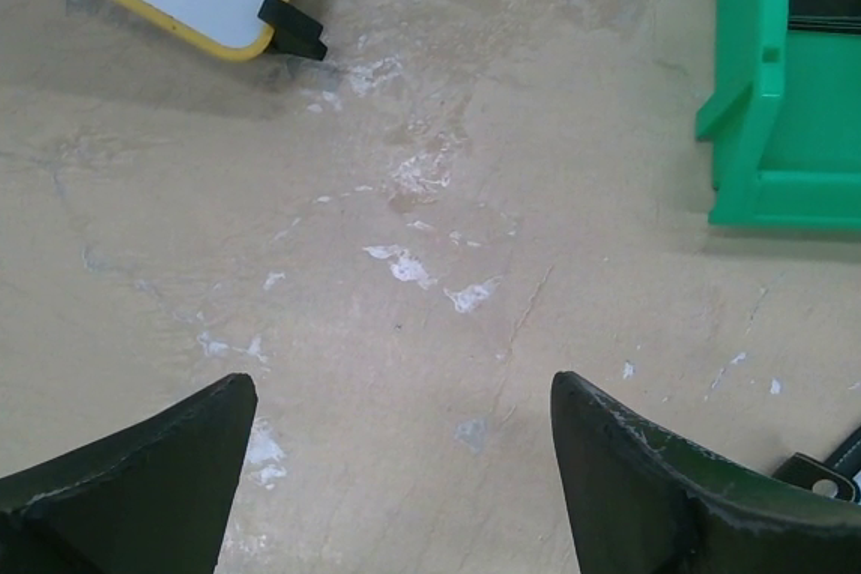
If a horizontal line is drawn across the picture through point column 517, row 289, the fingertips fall below it.
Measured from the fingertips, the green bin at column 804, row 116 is 275 millimeters away.
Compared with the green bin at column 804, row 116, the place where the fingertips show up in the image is lower.
